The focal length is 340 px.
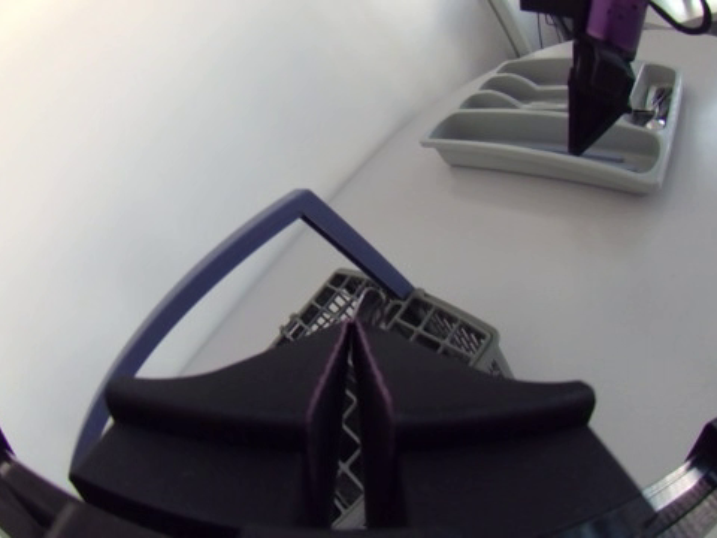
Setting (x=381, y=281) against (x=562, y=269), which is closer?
(x=381, y=281)

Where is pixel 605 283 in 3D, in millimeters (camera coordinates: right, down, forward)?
(209, 16, 231)

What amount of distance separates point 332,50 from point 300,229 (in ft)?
1.343

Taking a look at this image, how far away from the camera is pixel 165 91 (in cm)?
47.4

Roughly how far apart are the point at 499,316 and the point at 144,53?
0.684 metres

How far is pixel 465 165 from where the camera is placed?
0.472m

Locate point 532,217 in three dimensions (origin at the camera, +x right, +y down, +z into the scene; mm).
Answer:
(191, -53, 333)

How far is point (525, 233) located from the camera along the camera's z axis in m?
0.325

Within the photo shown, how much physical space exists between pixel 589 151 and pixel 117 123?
0.723 metres

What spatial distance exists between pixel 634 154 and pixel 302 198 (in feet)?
1.228

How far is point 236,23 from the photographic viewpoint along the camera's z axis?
1.667 ft

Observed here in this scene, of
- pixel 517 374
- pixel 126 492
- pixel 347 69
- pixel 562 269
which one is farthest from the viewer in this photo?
pixel 347 69

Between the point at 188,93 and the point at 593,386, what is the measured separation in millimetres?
697

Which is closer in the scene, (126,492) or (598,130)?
(126,492)

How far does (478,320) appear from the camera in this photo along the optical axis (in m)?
0.154

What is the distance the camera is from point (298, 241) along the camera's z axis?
64.8cm

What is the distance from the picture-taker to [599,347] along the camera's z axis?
0.204m

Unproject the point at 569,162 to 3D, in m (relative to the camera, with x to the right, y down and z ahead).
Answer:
(0.220, -0.106, 0.289)

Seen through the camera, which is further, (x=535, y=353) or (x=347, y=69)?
(x=347, y=69)

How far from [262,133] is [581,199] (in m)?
0.553

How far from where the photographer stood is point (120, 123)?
1.449 feet

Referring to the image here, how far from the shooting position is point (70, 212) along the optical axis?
1.386 feet

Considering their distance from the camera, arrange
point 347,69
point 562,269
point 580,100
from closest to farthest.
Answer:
1. point 580,100
2. point 562,269
3. point 347,69
